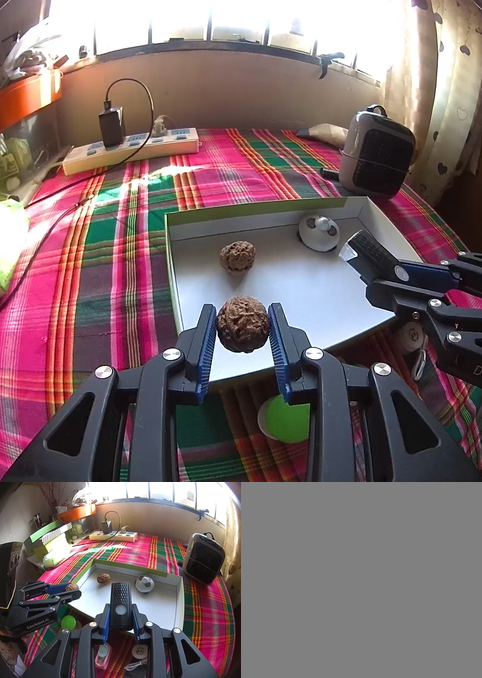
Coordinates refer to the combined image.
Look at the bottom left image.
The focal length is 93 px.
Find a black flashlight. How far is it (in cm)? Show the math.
Pixel: (120, 602)
Edges: (110, 606), (132, 606)
Apparent size = 132 − 110 = 22 px
Actual size ≈ 2.7 cm
Depth = focal length × actual size / apparent size = 93 × 2.7 / 22 = 11.4 cm
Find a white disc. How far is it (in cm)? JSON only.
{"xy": [139, 651], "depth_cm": 11.3}
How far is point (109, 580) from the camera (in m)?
0.220
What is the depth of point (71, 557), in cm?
34.6
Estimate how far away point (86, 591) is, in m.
0.220
